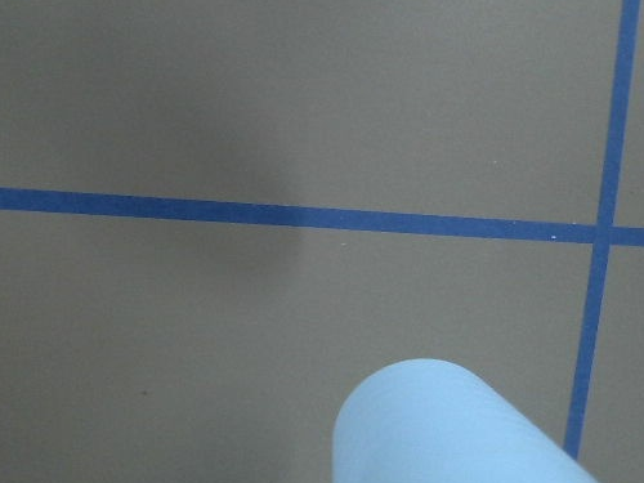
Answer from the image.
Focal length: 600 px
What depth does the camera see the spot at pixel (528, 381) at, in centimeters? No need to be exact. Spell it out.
thirty-three centimetres
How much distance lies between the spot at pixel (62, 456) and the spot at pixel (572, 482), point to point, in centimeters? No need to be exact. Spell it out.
twenty-four centimetres
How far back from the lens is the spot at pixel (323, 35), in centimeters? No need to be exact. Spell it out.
twenty-eight centimetres
